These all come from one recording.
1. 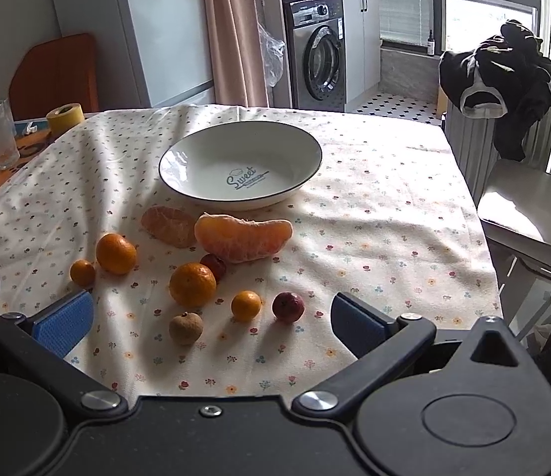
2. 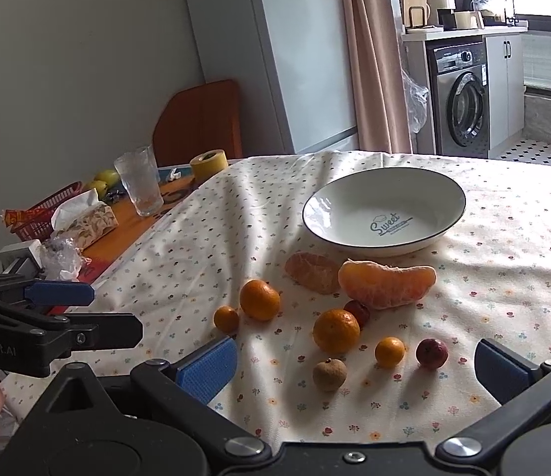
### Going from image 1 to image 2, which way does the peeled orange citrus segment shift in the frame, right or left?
Right.

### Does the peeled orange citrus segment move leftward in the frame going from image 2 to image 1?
Yes.

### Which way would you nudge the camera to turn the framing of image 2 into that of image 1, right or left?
Right.

